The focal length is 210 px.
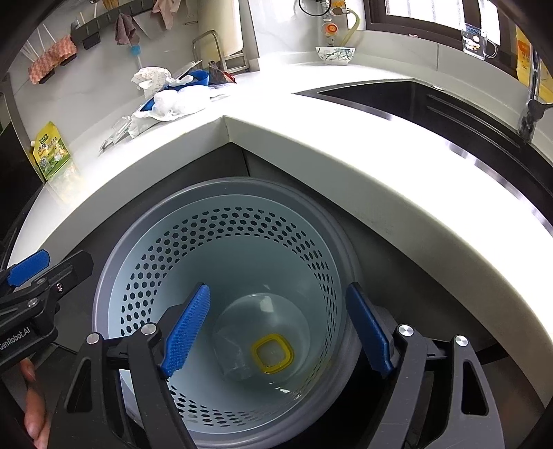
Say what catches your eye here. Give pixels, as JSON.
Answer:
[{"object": "squarish yellow ring", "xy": [272, 354]}]

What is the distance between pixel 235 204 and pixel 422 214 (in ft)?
0.655

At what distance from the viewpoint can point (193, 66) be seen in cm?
25.4

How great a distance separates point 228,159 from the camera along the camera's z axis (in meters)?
0.254

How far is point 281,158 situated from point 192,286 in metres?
0.244

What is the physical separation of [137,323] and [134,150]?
0.689 ft

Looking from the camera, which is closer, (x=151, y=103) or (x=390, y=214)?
(x=390, y=214)

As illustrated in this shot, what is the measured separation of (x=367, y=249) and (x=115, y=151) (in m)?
0.340

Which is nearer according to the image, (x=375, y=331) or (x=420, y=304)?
(x=375, y=331)

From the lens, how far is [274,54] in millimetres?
450

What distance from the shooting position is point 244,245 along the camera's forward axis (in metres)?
0.299

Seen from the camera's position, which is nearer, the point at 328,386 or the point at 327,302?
the point at 328,386

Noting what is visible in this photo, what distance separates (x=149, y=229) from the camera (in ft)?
0.734

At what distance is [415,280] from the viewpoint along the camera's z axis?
12.0 cm

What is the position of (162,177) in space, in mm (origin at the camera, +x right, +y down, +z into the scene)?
(-129, -65, 206)

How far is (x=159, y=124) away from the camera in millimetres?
245

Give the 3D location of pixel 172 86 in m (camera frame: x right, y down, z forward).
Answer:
(-0.154, -0.220, 0.227)

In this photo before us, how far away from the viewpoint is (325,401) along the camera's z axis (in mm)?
96
